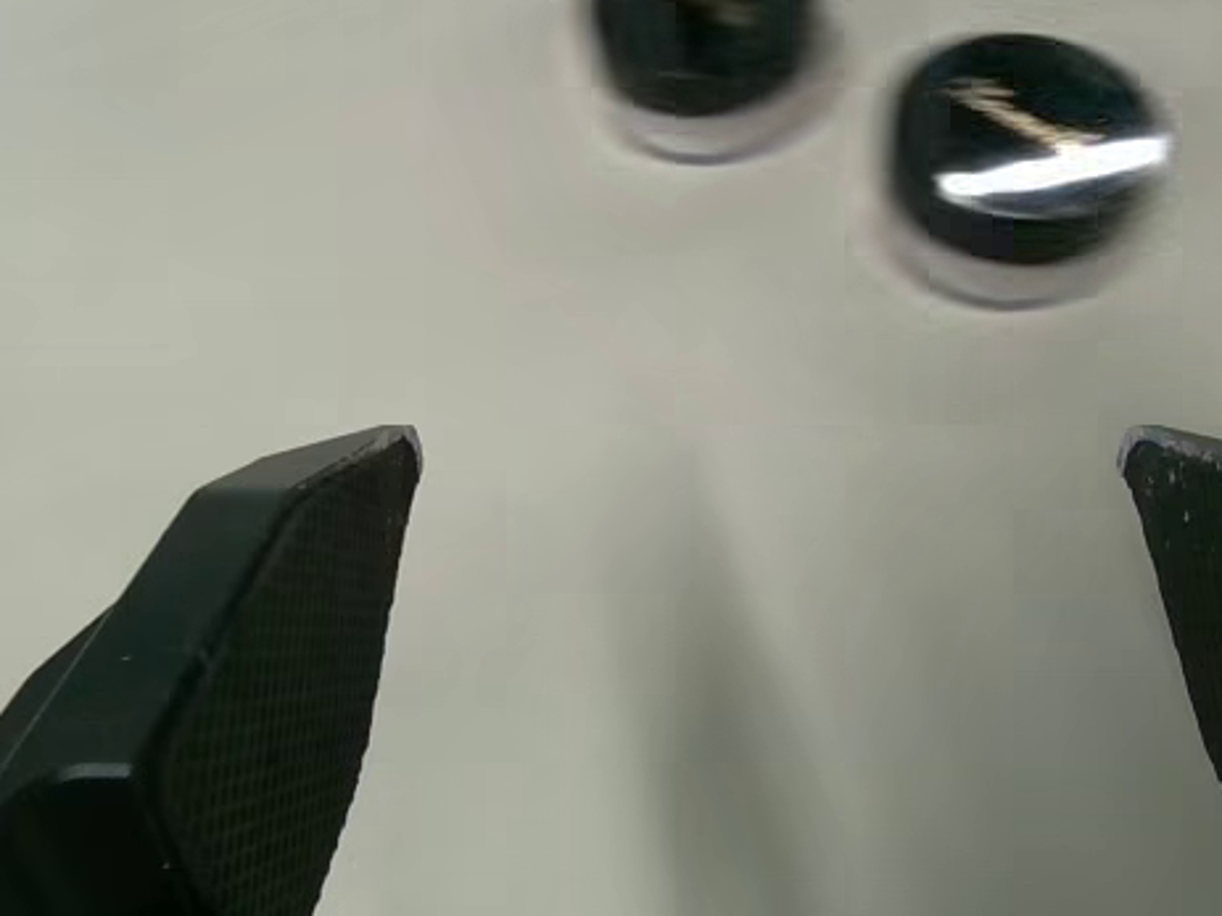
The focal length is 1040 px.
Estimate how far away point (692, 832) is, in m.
0.15
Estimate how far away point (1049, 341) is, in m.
0.19
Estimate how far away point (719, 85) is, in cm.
20.5
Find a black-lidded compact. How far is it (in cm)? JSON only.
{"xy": [1030, 146], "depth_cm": 18.8}
